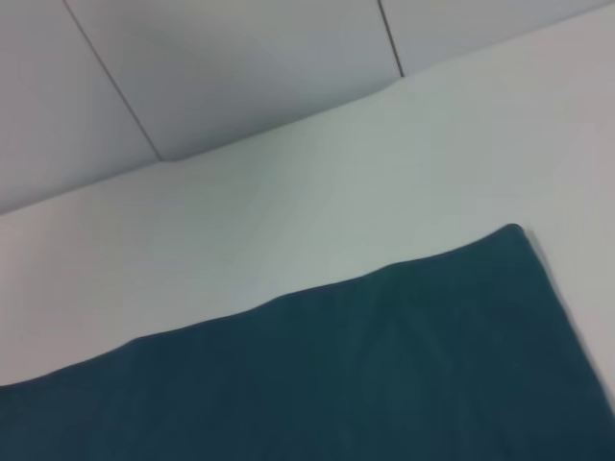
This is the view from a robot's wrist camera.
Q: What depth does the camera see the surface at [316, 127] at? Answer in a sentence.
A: From the lens, the surface at [316, 127] is about 78.5 centimetres away.
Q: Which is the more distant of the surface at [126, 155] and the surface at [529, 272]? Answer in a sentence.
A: Depth comparison of the surface at [126, 155] and the surface at [529, 272]: the farther is the surface at [126, 155].
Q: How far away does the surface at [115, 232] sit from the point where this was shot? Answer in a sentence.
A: In camera coordinates, the surface at [115, 232] has a depth of 77.0 centimetres.
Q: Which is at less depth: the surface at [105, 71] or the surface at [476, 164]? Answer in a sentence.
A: Weighing the surface at [105, 71] against the surface at [476, 164] for camera distance, the nearer is the surface at [476, 164].
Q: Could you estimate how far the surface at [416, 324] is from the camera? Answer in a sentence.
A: The depth of the surface at [416, 324] is 42.9 centimetres.
